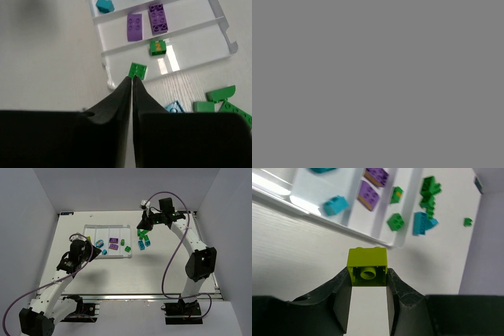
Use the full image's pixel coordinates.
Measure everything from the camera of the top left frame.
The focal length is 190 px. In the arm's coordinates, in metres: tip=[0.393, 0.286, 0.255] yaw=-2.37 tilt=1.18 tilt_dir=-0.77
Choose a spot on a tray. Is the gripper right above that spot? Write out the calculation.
Tray: pixel (192, 6)
Going straight down, the gripper lands at: (143, 101)
Offset right in the picture ≈ 0.109 m
Offset up in the picture ≈ 0.211 m
Picture right, in the arm's axes = (cos(yaw), sin(yaw)) = (cos(-2.37), sin(-2.37)) = (-0.717, -0.697)
Picture up, in the arm's axes = (-sin(yaw), cos(yaw)) = (0.697, -0.717)
Move = offset right × picture right + offset up × picture up = 0.109 × (-0.717, -0.697) + 0.211 × (0.697, -0.717) = (0.069, -0.227) m
New position = tip + move = (0.393, 0.286) + (0.069, -0.227) = (0.462, 0.059) m
Length of the move = √(0.069² + (-0.227)²) = 0.237 m
Lined up (within 0.02 m)? 0.237 ≥ 0.02, so no
